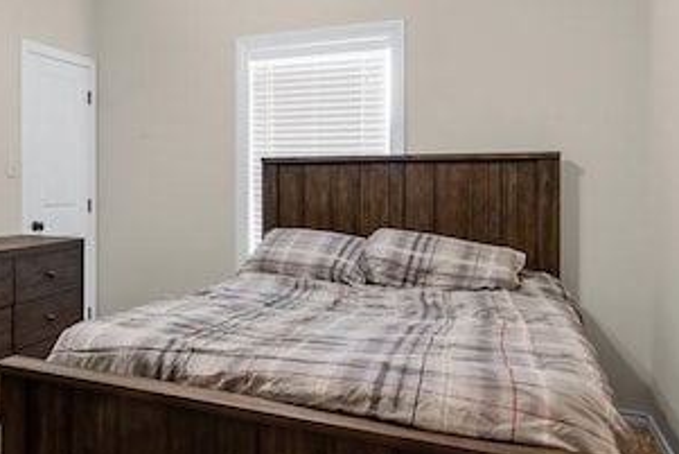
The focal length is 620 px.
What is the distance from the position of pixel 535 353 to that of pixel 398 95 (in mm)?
2122

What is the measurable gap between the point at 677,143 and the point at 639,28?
2.73ft

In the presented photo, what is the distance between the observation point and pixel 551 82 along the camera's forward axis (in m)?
3.52

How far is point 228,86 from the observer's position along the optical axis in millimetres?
3930

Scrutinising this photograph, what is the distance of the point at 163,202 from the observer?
4.10 m

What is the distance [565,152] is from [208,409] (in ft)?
8.49

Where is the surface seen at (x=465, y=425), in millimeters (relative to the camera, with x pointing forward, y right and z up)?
(1481, 256, -432)

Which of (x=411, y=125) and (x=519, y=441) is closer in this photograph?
(x=519, y=441)

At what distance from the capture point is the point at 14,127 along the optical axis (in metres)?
3.38

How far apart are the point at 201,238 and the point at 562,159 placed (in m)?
2.15

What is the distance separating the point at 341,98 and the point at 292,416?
2.60 m

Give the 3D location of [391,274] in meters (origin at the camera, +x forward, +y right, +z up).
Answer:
(3.15, 0.22, -0.22)

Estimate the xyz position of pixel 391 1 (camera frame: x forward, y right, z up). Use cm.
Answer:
(367, 27, 132)

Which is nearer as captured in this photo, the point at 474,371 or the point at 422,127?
the point at 474,371

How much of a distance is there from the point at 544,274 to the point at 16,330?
267 cm

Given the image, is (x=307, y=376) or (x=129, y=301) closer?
(x=307, y=376)

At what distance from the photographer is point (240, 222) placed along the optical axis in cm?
396

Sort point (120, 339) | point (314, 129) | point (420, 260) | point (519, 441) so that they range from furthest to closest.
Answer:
point (314, 129) → point (420, 260) → point (120, 339) → point (519, 441)

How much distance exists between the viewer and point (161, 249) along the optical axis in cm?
412

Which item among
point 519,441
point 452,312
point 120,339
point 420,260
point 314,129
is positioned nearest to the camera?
point 519,441

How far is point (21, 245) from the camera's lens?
2.89m

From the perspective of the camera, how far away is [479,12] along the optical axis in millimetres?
3567

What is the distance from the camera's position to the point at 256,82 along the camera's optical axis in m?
3.93
